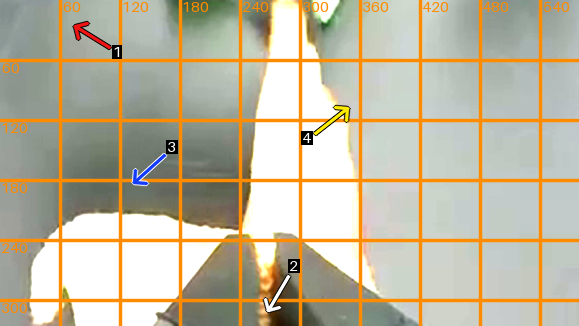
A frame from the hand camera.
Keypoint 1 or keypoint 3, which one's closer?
keypoint 3

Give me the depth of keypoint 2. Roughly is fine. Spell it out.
nine centimetres

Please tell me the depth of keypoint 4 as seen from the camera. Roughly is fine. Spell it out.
thirty-four centimetres

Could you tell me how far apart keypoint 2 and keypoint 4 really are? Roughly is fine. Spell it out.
twenty-six centimetres

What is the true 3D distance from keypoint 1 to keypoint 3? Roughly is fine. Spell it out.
eleven centimetres

